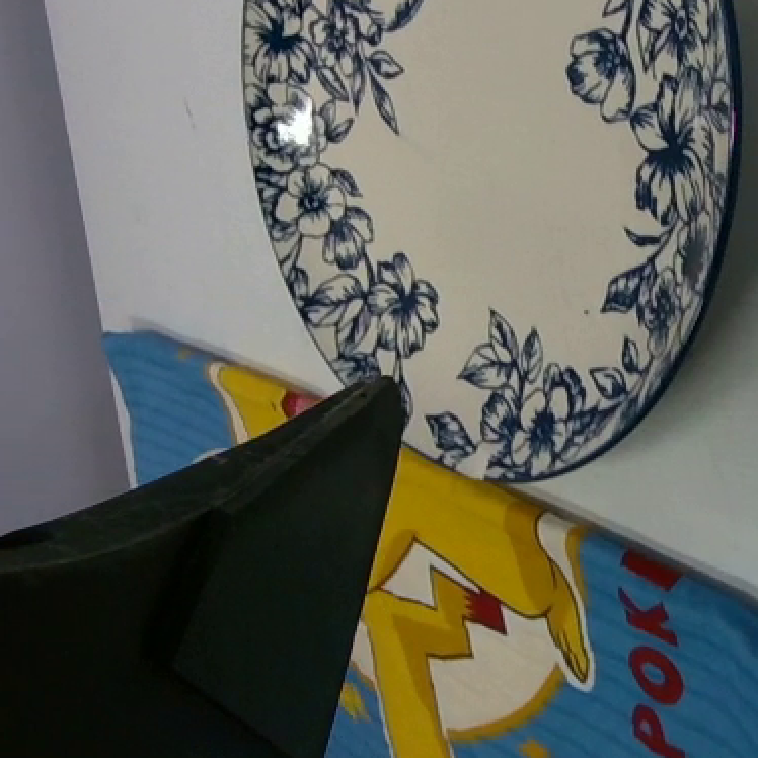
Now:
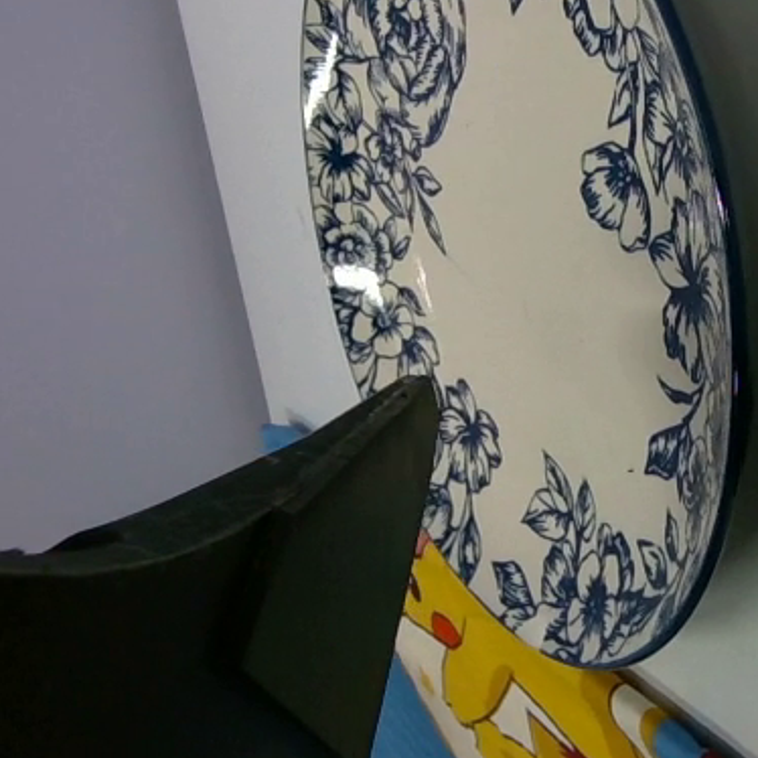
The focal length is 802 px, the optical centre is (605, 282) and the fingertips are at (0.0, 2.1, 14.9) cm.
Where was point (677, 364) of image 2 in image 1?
[646, 213]
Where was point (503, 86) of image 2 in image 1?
out of view
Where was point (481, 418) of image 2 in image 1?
[419, 288]
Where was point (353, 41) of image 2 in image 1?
out of view
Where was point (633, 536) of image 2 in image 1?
[584, 367]
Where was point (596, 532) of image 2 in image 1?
[543, 372]
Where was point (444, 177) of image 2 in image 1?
[408, 60]
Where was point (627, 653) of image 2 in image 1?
[584, 455]
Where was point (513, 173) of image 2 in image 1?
[491, 56]
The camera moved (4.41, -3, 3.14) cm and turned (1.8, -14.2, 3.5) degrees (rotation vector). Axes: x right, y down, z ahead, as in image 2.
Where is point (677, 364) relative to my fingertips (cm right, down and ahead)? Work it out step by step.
In image 1: (646, 213)
Lens distortion: small
Without the rotation = (646, 213) rotated by (-1.8, 14.2, -3.5) degrees = (848, 227)
Disparity in x = 848 - 677 = 171 px
Pixels from centre = 848 - 605 = 243 px
Depth = (focal length * move right - pixels from centre * move ahead) / disparity = (802 * 4.41 - 243 * 3.14) / 171 = (3536.82 - 763.02) / 171 = 2773.8 / 171 = 16.2 cm
Right of the camera = (x - centre x) * depth / focal length = (677 - 605) * 16.2 / 802 = 1.5 cm
Down from the camera = (y - centre y) * depth / focal length = (364 - 282) * 16.2 / 802 = 1.7 cm
Offset = (right, down, depth) - fingertips = (1.5, 1.7, 16.2) - (0.0, 2.1, 14.9) = (1.5, -0.4, 1.3) cm
Between the fingers? maybe
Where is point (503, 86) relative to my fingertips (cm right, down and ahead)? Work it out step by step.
In image 1: out of view, so can't triangulate
Estimated depth: about 19.6 cm
Right of the camera = (x - centre x) * depth / focal length = (503 - 605) * 19.6 / 802 = -2.5 cm
Down from the camera = (y - centre y) * depth / focal length = (86 - 282) * 19.6 / 802 = -4.8 cm
Offset = (right, down, depth) - fingertips = (-2.5, -4.8, 19.6) - (0.0, 2.1, 14.9) = (-2.5, -6.9, 4.7) cm
Between the fingers? no
